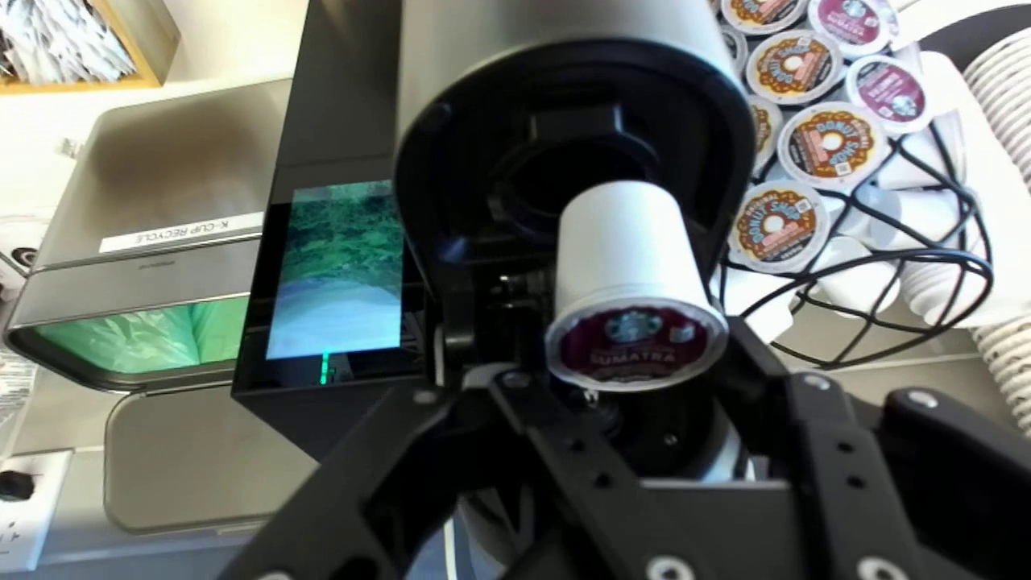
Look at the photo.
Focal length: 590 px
Tell me the coordinates of the coffee pod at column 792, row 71 in the camera's frame of reference, where the axes are x right, y down, z forward, in centimeters. Answer: (15.6, -12.6, 33.8)
